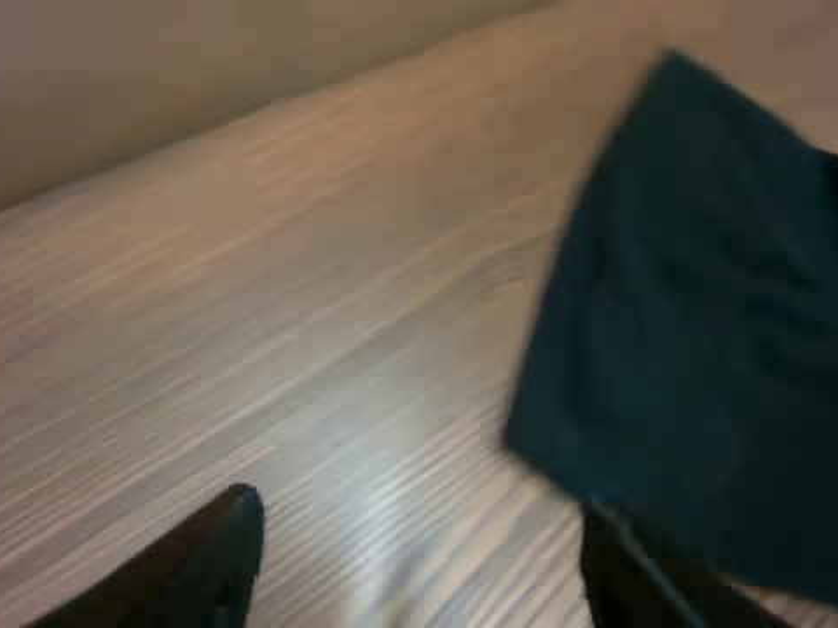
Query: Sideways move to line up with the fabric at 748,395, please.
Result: 17.9 centimeters to the right
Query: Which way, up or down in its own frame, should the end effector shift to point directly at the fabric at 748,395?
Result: down
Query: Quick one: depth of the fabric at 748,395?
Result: 31.3 centimeters
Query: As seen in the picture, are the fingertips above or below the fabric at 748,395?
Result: below
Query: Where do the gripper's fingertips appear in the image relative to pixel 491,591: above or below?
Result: above
